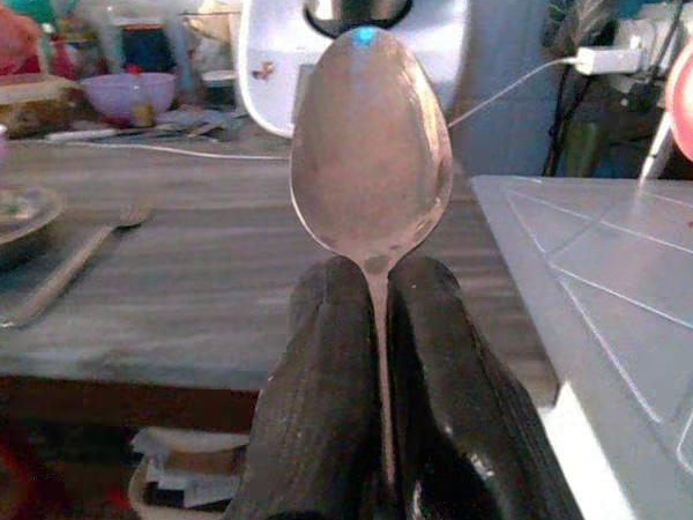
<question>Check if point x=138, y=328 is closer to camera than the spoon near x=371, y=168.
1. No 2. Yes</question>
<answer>1.</answer>
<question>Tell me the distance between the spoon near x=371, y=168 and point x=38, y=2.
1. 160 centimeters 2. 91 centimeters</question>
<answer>2.</answer>
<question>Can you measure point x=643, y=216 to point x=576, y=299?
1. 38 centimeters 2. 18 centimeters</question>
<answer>2.</answer>
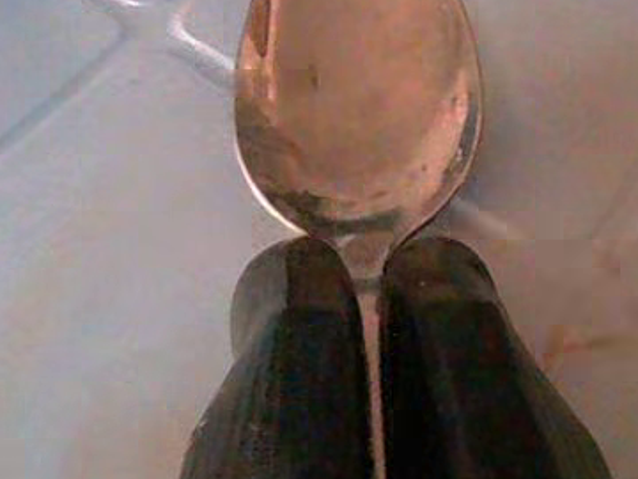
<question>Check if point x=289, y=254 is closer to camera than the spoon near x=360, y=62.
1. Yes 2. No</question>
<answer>1.</answer>
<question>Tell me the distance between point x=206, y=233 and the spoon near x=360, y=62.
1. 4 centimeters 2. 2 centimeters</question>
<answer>1.</answer>
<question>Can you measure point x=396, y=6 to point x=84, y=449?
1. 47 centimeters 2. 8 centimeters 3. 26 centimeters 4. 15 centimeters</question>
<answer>2.</answer>
